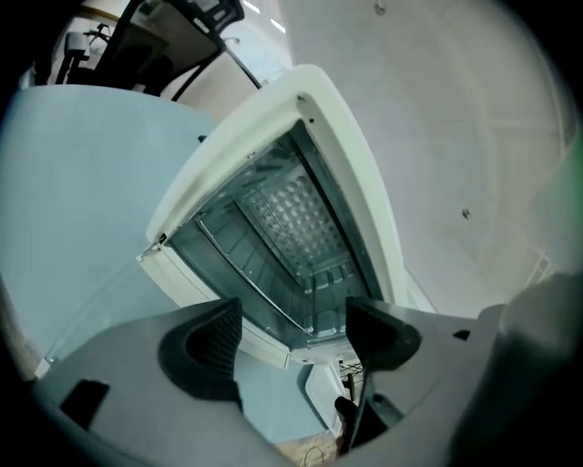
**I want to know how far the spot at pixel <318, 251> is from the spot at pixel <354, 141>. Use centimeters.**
About 35.9 cm apart.

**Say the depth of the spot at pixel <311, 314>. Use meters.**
The spot at pixel <311, 314> sits about 0.307 m away.

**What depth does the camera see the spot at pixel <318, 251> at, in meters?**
Approximately 0.411 m.

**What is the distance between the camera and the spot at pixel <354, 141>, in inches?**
Its depth is about 2.9 in.

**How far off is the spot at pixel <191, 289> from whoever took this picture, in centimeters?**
That's 15.3 cm.

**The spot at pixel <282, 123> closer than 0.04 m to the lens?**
no

